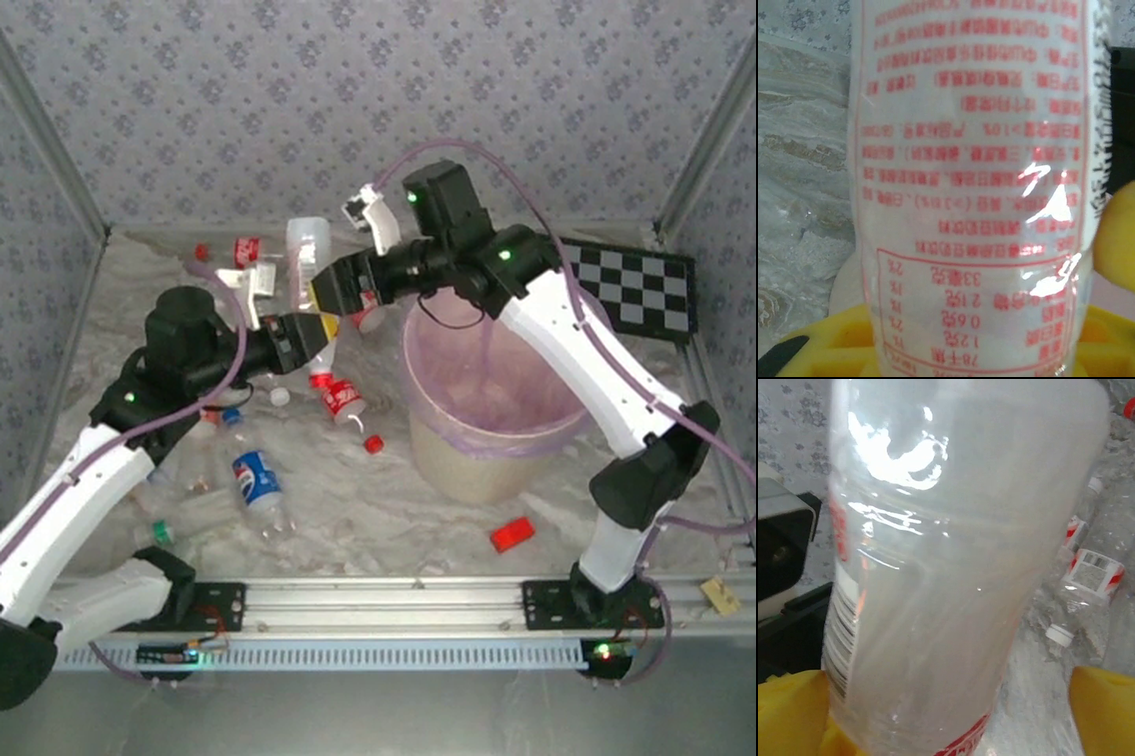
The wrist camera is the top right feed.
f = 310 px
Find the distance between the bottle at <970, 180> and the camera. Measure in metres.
0.043 metres.

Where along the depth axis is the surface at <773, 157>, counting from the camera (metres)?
0.431 metres.

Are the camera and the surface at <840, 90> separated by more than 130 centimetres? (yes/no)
No.

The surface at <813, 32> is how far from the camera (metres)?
0.591 metres.

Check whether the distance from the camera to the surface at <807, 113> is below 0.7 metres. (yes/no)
Yes.

